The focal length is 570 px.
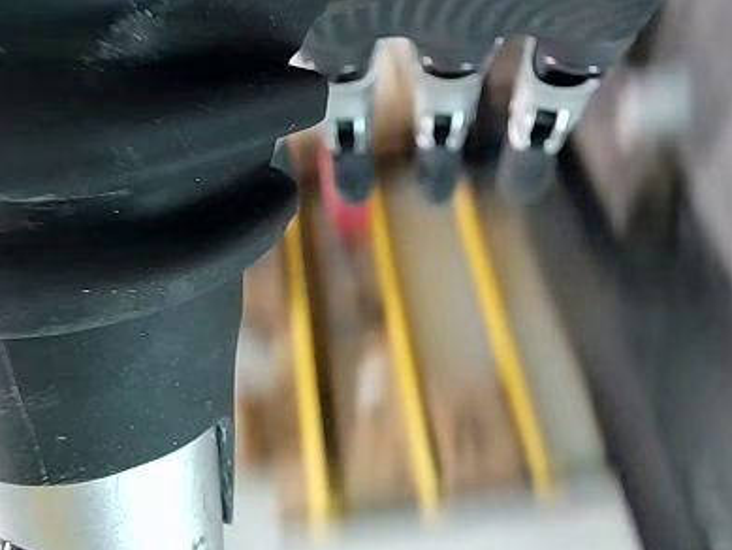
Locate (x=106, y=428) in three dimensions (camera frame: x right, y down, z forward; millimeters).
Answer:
(-27, 16, 58)

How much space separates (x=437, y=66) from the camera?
114 mm

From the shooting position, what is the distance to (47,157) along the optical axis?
40 mm

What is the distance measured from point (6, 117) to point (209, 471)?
4.6 centimetres

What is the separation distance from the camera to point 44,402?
5.5cm

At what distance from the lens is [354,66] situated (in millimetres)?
111

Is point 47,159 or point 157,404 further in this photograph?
point 157,404

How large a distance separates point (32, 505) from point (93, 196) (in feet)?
0.120

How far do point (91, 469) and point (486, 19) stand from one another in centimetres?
7.5

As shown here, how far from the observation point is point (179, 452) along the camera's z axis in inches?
2.53

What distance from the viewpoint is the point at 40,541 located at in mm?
62

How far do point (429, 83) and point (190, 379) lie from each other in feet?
0.308

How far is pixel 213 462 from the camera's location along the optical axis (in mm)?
69

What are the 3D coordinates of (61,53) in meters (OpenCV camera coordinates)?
(-0.022, -0.016, 0.040)

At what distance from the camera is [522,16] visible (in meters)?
0.079

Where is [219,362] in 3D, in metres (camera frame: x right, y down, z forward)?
(-0.017, 0.010, 0.065)

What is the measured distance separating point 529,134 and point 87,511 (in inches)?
4.68

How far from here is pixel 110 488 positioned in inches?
2.41
